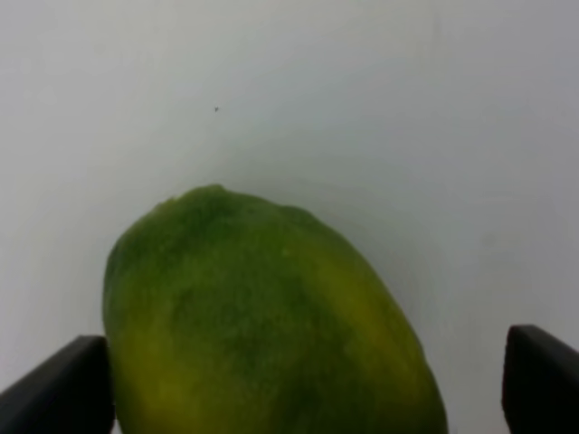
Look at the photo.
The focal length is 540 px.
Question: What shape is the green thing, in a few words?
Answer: Chunky, with rounded corners

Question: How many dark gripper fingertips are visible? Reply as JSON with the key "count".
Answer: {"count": 2}

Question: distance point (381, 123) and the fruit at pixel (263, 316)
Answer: The distance is about 74 mm.

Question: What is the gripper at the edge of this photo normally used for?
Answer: Grasping and holding objects

